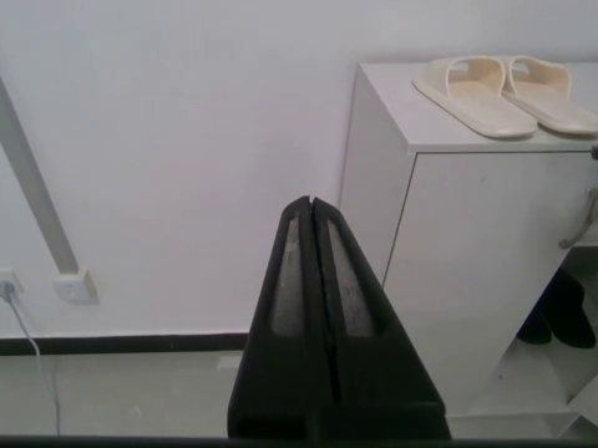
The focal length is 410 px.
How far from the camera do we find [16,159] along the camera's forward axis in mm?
637

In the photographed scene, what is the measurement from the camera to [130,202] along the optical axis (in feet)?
2.371

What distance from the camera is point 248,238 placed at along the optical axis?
80.1cm

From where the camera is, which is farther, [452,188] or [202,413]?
[202,413]

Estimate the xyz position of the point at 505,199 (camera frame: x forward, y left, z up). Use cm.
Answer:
(47.7, -23.7, 2.8)

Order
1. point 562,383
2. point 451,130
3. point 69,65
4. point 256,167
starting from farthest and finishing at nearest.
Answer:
point 562,383 > point 256,167 > point 69,65 > point 451,130

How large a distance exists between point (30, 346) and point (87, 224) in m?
0.411

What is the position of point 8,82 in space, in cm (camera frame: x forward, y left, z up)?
(58.3, 43.8, 21.3)

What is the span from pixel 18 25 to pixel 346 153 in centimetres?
52.8

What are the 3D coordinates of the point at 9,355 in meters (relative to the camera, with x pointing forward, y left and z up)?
(0.920, 0.695, -0.315)

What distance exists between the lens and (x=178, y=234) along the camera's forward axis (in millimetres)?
778

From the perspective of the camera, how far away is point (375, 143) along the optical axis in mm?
533

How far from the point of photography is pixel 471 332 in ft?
2.136

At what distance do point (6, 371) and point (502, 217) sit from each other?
1078 millimetres

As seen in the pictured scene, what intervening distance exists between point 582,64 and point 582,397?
63.0 centimetres

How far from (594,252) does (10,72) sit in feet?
3.379

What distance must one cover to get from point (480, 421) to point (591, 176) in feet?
2.310

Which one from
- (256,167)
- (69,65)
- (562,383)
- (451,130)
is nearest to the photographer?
(451,130)

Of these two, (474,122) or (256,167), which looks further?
(256,167)

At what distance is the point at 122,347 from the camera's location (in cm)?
94.1

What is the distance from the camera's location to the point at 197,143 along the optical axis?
0.675 metres

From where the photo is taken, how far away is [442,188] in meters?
0.453

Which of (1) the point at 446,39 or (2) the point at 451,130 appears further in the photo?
(1) the point at 446,39
